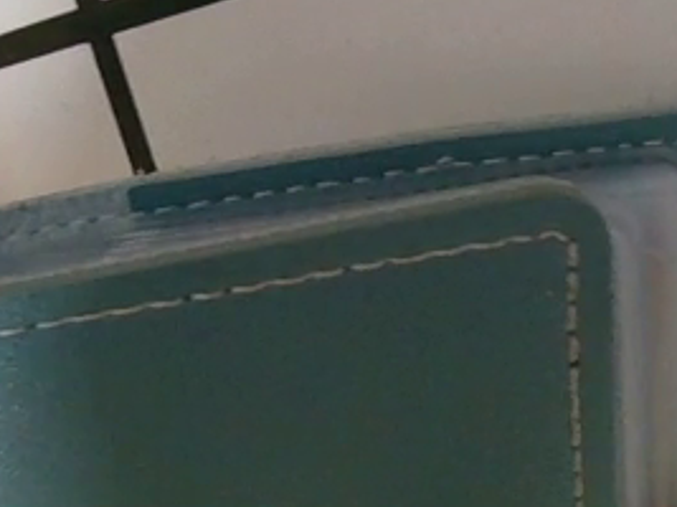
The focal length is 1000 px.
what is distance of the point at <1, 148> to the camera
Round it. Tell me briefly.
The point at <1, 148> sits about 13 cm away.
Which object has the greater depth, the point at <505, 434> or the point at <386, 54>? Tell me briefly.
The farther one is the point at <386, 54>.
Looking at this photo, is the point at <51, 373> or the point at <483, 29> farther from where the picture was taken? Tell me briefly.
The point at <483, 29> is the farther one.
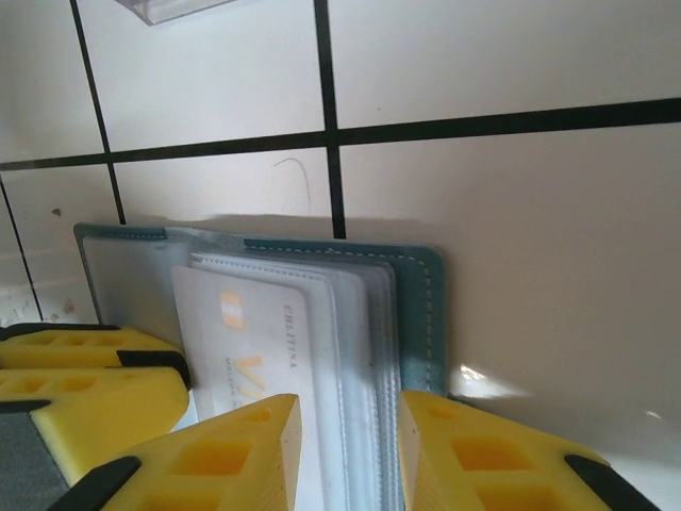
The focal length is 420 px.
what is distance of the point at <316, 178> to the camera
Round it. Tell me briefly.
The point at <316, 178> sits about 11 cm away.
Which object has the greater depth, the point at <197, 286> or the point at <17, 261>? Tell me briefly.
The farther one is the point at <17, 261>.
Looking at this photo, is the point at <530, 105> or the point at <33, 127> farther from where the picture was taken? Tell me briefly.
The point at <33, 127> is the farther one.
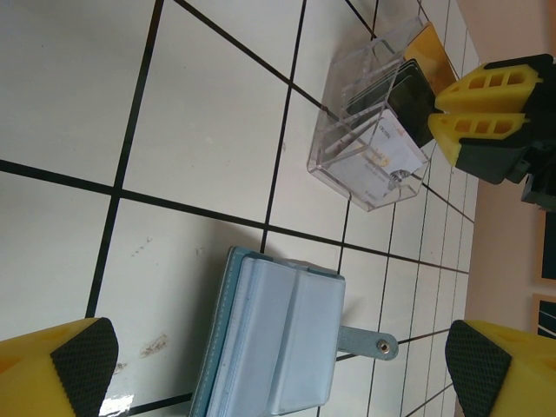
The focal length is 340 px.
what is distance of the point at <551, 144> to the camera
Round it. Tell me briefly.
The point at <551, 144> sits about 20 cm away.
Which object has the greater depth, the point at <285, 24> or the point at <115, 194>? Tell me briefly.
The farther one is the point at <285, 24>.
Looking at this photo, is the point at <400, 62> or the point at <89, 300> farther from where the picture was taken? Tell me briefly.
The point at <400, 62> is the farther one.
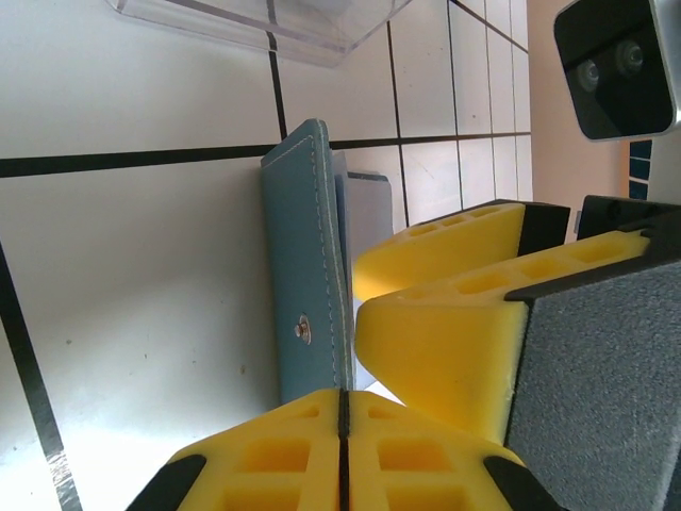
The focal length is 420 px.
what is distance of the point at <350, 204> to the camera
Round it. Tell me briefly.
The point at <350, 204> sits about 20 cm away.
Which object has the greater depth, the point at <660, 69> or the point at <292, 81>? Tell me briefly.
The farther one is the point at <292, 81>.
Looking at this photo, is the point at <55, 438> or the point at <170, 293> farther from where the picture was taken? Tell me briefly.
The point at <170, 293> is the farther one.
